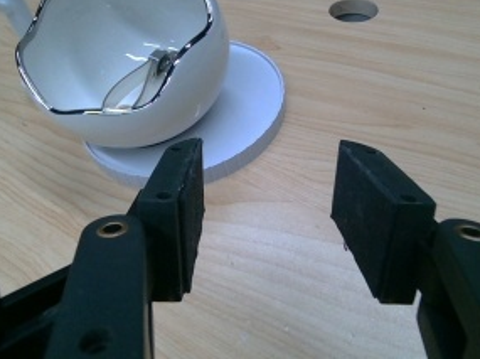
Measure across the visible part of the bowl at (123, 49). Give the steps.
Real size ≈ 13.9 cm
Opposite edges: (40, 5), (217, 96)
Apparent size = √((217 − 40)² + (96 − 5)²) = 199 px
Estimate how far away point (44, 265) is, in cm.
22.9
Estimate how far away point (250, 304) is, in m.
0.198
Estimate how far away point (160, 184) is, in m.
0.082
